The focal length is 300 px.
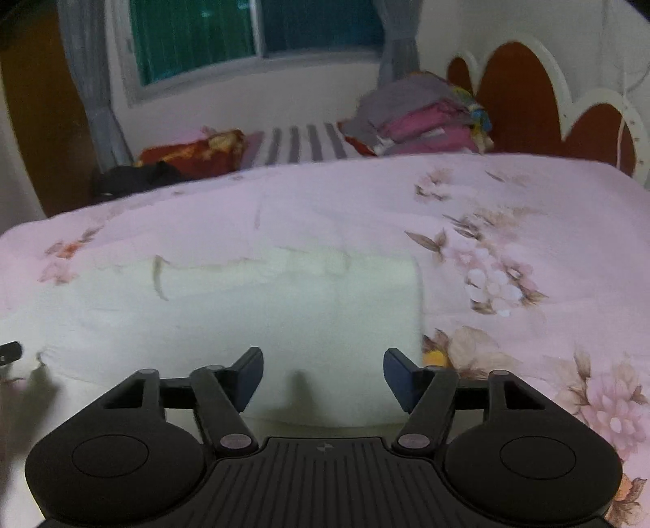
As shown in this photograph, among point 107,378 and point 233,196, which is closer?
point 107,378

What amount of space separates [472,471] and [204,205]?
43.9 centimetres

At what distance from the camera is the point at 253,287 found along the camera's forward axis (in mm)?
274

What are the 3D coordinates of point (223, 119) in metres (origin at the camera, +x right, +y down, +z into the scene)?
(-0.610, -0.999, 1.595)

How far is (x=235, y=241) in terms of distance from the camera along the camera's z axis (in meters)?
0.333

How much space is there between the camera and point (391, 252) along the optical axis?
302 millimetres

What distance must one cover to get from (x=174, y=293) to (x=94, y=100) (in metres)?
1.904

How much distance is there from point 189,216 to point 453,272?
342mm

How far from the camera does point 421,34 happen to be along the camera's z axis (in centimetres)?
127.3

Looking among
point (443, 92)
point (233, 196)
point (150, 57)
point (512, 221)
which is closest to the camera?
point (512, 221)

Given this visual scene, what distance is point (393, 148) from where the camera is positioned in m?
1.138

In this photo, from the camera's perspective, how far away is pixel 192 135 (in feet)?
5.319

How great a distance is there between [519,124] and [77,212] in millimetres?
1520

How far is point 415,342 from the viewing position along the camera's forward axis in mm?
219

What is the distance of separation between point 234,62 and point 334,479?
1.975 metres

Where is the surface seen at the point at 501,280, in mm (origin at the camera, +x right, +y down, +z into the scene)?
(176, -2, 263)

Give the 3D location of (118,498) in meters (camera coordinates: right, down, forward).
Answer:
(-0.035, 0.037, 0.033)

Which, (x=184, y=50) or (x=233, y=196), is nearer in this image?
(x=233, y=196)

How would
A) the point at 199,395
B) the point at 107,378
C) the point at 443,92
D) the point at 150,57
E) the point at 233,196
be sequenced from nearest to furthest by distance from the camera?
the point at 199,395, the point at 107,378, the point at 233,196, the point at 443,92, the point at 150,57

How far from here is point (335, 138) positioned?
139.4 cm

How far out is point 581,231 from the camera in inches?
11.86

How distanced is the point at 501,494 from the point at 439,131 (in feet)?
4.320

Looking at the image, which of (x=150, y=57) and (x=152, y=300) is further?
(x=150, y=57)
